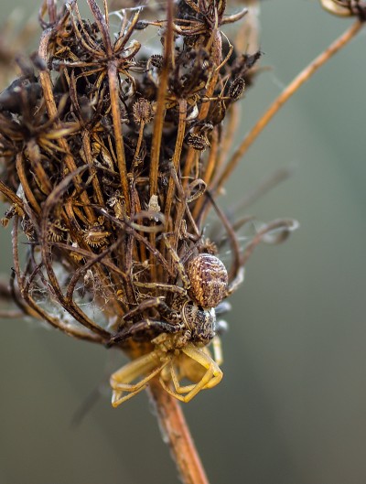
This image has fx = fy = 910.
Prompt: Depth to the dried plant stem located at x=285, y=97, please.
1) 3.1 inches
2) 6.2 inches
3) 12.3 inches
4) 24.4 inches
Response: 1

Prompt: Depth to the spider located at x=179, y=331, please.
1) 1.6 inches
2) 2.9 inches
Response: 2

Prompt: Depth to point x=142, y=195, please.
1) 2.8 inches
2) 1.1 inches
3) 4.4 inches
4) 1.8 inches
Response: 1

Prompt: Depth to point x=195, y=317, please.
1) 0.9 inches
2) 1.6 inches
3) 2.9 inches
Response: 3

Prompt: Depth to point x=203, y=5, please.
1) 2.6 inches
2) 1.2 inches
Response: 1

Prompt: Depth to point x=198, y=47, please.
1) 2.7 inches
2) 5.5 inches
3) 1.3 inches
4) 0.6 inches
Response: 1

